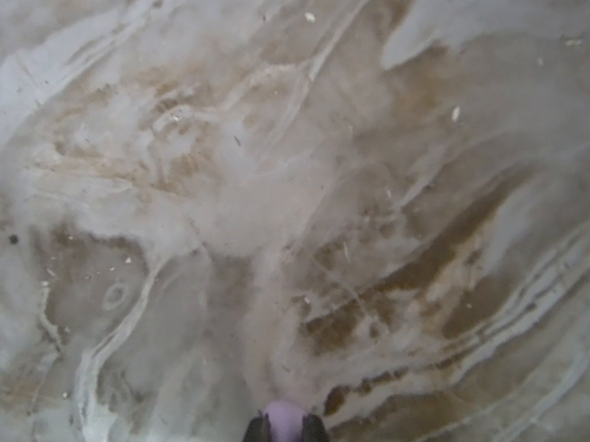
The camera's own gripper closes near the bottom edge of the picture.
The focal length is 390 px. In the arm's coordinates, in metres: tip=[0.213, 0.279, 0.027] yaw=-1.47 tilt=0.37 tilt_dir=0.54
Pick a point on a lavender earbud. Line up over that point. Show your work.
Lavender earbud: at (284, 416)
Where the gripper would land: (290, 404)
Offset right in the image ≈ -0.001 m
Offset up in the image ≈ -0.003 m
Image right, in the arm's axes = (cos(yaw), sin(yaw)) = (cos(-1.47), sin(-1.47)) = (0.101, -0.995)
Image up, in the arm's axes = (-sin(yaw), cos(yaw)) = (0.995, 0.101)
Move = offset right × image right + offset up × image up = -0.001 × (0.101, -0.995) + (-0.003) × (0.995, 0.101) = (-0.003, 0.001) m
Target = tip + move = (0.213, 0.279) + (-0.003, 0.001) = (0.210, 0.280) m
Distance to move = √((-0.003)² + 0.001²) = 0.003 m
Already lined up (within 0.02 m)? 0.003 < 0.02, so yes
